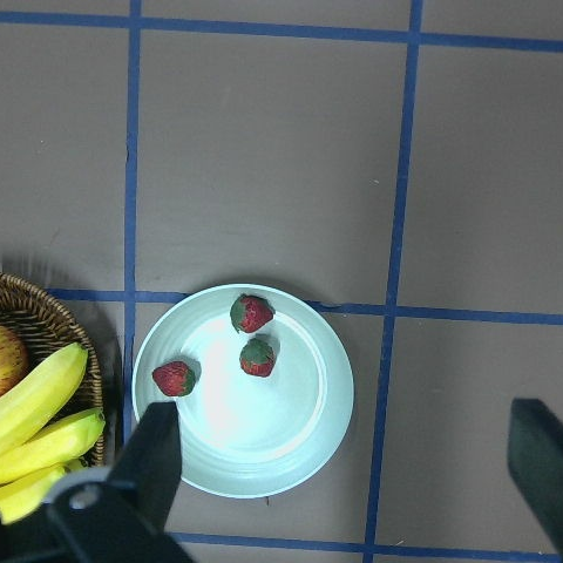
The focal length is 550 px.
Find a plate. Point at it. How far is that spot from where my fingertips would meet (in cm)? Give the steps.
Where the fingertips would meet: at (343, 413), depth ≈ 15.9 cm
Plate: at (256, 434), depth ≈ 51.2 cm
Ahead = object depth − fingertip depth = 51.2 − 15.9 = 35.3 cm
Right of the fingertips ≈ -5.6 cm
Down from the fingertips ≈ 10.6 cm
Straight-line distance = √(ahead² + right² + down²) = √(35.3² + (-5.6)² + 10.6²) = 37.3 cm
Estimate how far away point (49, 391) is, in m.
0.441
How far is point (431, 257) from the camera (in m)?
0.491
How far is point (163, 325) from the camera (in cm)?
48.2
